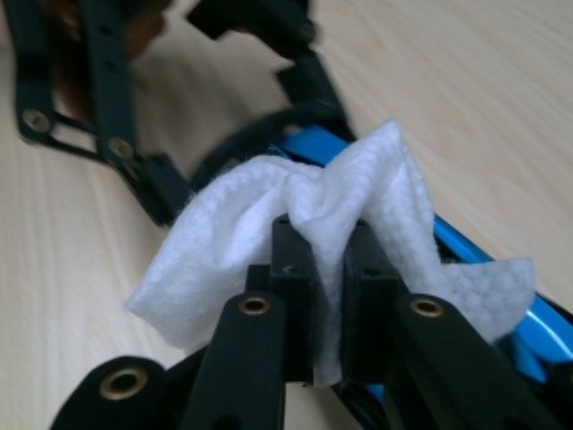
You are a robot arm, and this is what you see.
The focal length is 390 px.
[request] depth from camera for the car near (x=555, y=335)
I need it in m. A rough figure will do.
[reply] 0.09 m
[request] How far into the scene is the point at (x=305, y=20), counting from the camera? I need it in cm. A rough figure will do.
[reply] 15 cm
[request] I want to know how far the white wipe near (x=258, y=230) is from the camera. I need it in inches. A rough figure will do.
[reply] 4 in
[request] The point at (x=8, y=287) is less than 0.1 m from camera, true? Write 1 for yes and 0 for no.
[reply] 0
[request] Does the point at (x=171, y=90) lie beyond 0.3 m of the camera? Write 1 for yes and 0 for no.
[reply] 0
